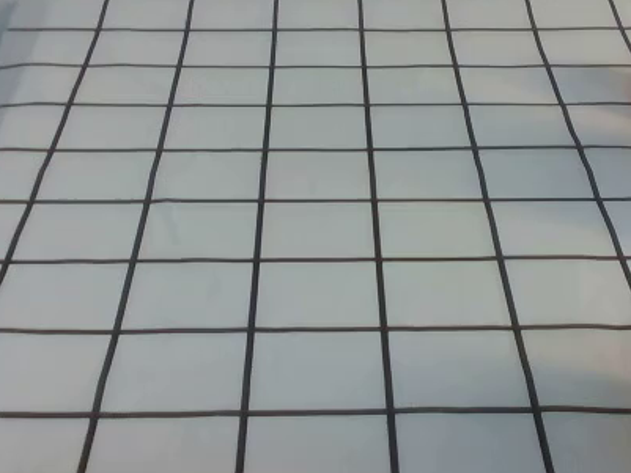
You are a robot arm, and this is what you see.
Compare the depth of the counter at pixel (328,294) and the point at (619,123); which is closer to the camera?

The counter at pixel (328,294).

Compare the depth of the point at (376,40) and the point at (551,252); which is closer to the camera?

The point at (551,252).

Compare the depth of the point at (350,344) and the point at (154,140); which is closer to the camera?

The point at (350,344).

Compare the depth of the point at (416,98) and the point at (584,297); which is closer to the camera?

The point at (584,297).

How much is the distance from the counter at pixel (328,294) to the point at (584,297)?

10.1 centimetres.

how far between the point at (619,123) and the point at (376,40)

14.7 centimetres.

